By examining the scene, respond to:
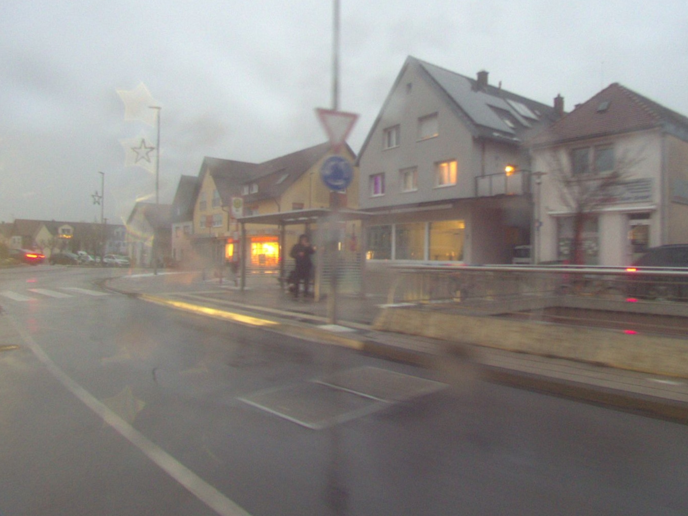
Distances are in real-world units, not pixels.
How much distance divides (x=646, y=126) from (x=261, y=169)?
153ft

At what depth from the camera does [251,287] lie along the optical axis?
58.7ft

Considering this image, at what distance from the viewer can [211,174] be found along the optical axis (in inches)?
2281

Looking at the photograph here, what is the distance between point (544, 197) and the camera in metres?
22.9

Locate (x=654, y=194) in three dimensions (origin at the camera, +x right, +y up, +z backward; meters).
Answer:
(12.24, 2.44, -19.28)

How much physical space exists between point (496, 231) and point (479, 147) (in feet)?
14.8

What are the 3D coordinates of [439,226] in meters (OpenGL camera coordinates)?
(6.30, 1.98, -32.96)

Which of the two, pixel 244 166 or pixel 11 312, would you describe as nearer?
pixel 11 312

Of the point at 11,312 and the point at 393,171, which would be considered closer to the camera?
the point at 11,312

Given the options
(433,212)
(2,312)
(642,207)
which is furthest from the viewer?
(433,212)

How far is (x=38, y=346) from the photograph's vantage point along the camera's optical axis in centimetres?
823

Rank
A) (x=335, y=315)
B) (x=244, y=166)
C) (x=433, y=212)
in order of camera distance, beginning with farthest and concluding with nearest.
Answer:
(x=244, y=166) > (x=433, y=212) > (x=335, y=315)

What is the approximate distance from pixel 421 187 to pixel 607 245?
10.9m

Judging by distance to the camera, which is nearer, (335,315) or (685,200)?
(335,315)

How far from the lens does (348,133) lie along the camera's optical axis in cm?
861

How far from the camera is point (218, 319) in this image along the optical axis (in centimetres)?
1096

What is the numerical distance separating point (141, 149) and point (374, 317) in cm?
2084

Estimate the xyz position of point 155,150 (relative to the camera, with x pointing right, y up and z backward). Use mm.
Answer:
(-9414, 5266, -25851)

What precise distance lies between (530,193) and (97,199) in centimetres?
3851

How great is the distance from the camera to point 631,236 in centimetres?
2018

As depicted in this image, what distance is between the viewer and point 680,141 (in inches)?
777

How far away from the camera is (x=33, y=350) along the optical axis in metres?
7.86

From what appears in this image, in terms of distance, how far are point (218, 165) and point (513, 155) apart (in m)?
40.6
